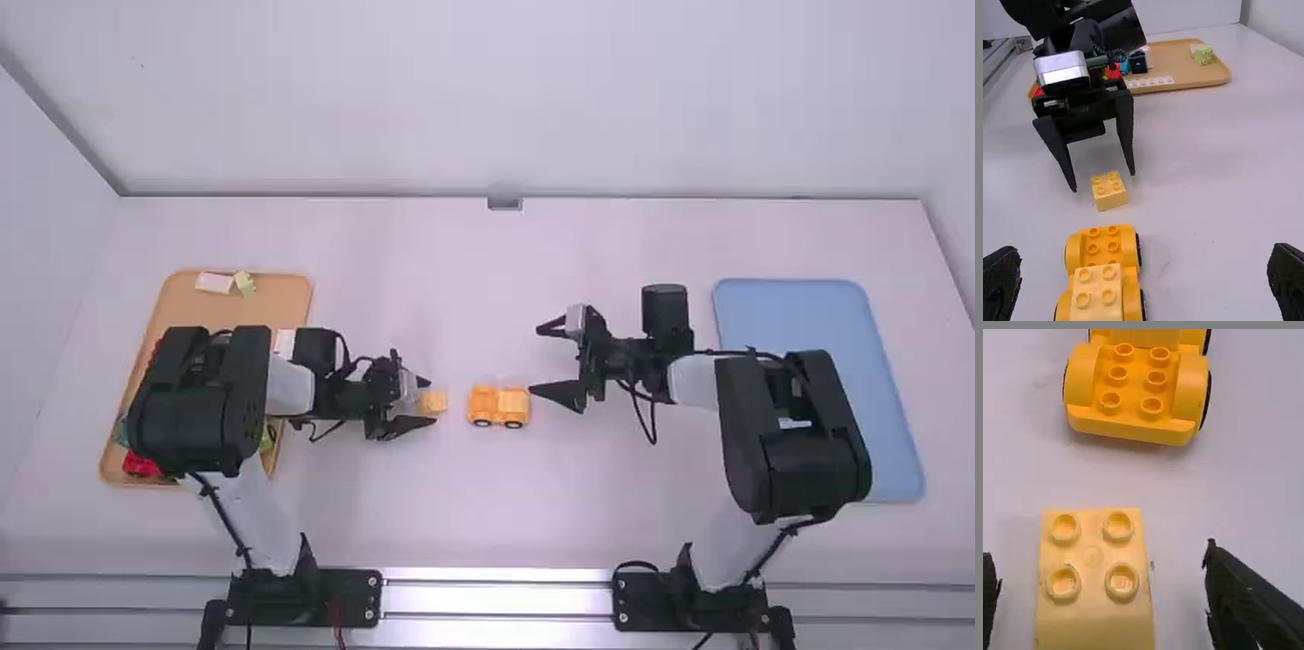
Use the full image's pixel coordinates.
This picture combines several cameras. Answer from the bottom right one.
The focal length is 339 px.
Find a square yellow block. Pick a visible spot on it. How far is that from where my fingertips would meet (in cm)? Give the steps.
Where the fingertips would meet: at (1100, 568), depth ≈ 9.5 cm
Square yellow block: at (1095, 615), depth ≈ 9.0 cm
Ahead = object depth − fingertip depth = 9.0 − 9.5 = -0.5 cm
Right of the fingertips ≈ -0.1 cm
Down from the fingertips ≈ 1.1 cm
Total distance = √(ahead² + right² + down²) = √((-0.5)² + (-0.1)² + 1.1²) = 1.2 cm
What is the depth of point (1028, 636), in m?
0.11
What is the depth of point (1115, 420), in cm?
13.2
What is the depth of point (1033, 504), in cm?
13.4
